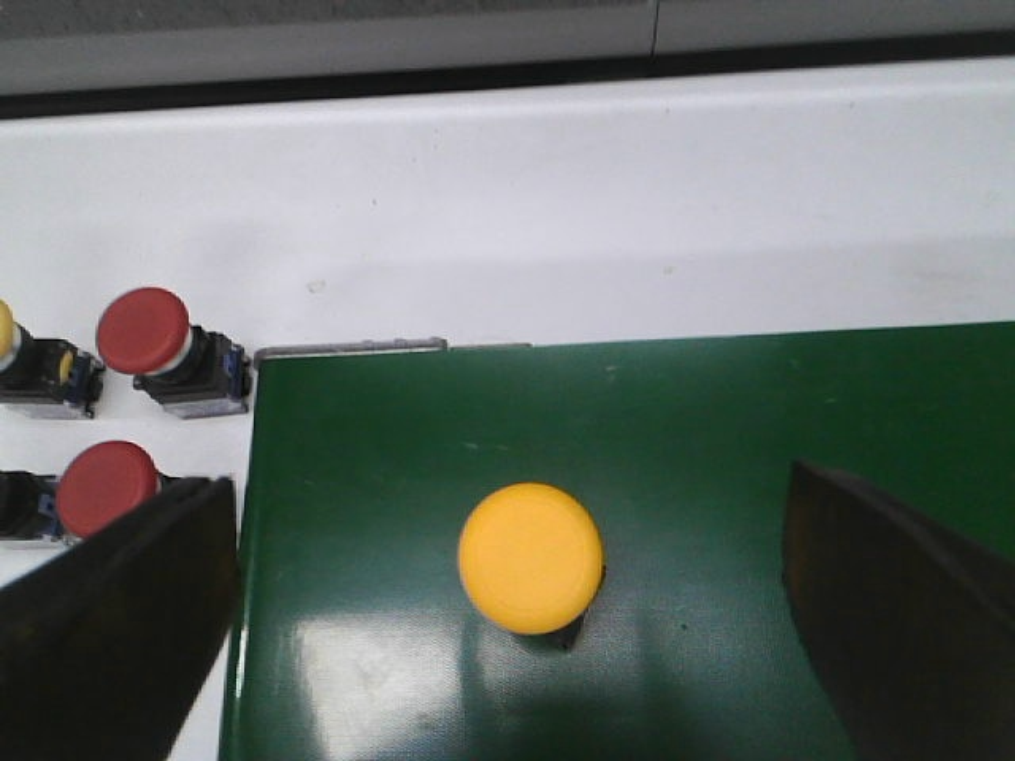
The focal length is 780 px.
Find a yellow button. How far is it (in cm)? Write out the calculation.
Position in the image: (530, 546)
Opposite edges: (531, 484), (531, 633)
Apparent span = 633 - 484 = 149 px
True span ≈ 4.1 cm
Distance = focal length * true span / apparent span = 780 * 4.1 / 149 = 21.5 cm
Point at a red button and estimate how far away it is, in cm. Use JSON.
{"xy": [111, 476], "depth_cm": 29.5}
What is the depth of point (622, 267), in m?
0.393
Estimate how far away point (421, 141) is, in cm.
43.3
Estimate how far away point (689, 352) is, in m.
0.298
